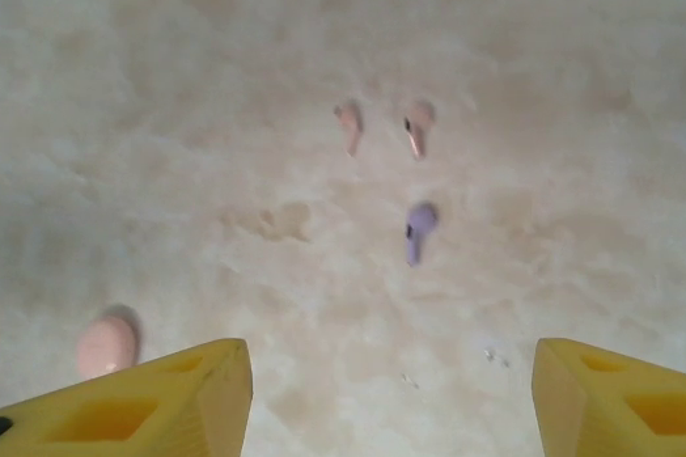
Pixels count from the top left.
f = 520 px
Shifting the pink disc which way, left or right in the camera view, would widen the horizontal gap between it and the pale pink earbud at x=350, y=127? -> left
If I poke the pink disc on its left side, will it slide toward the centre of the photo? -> yes
